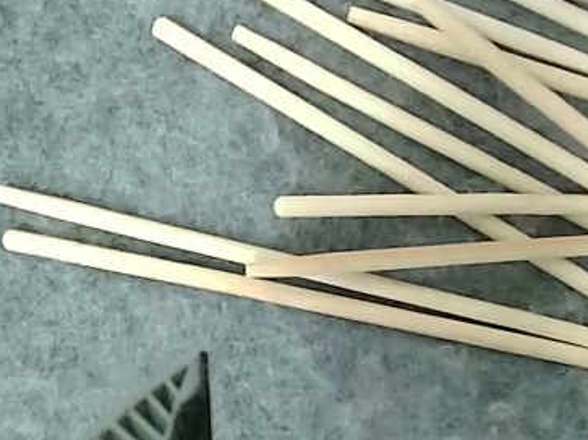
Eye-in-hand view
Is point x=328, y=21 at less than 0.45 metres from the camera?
yep
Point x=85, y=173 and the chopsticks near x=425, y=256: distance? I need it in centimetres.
about 8.6 centimetres
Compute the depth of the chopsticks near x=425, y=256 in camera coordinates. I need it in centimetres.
about 18.3 centimetres
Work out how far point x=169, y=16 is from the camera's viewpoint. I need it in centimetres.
about 18.1 centimetres
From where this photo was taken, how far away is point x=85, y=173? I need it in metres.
about 0.181 metres
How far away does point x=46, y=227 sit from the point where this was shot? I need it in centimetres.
about 18.1 centimetres
